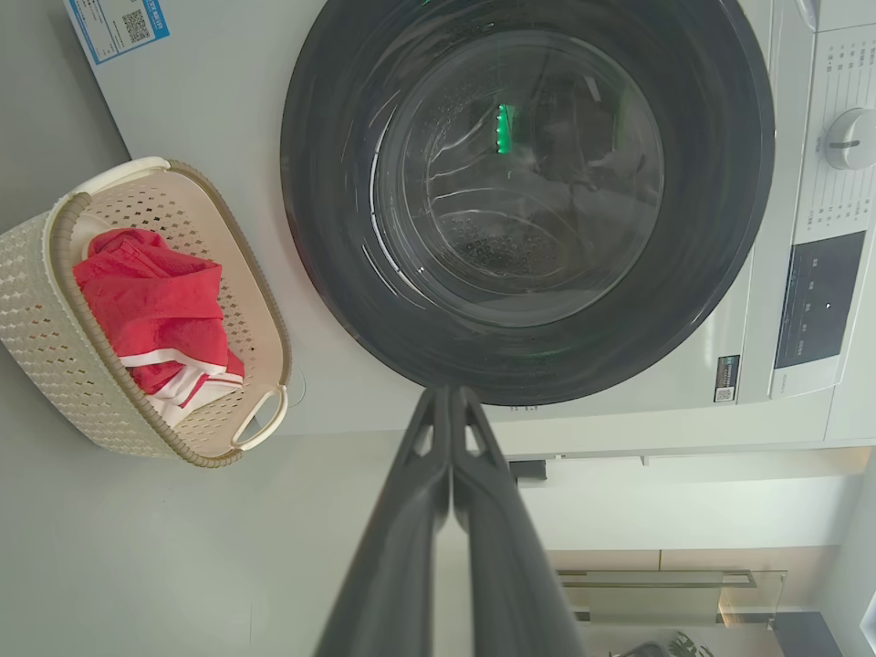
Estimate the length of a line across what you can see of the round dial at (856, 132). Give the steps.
True size ≈ 5.7 cm
Endpoints: (854, 170), (859, 108)
Size in the image = sqrt((859 - 854)^2 + (170 - 108)^2) = 62 px
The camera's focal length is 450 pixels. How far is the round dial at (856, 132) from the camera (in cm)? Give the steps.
Depth = focal length * true size / size in the image = 450 * 5.7 / 62 = 41.4 cm
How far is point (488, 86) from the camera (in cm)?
45.8
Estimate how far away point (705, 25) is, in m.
0.352
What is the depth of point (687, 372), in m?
0.549
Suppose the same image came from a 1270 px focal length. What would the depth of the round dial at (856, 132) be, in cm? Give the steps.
Depth = focal length * true size / size in the image = 1270 * 5.7 / 62 = 116.8 cm
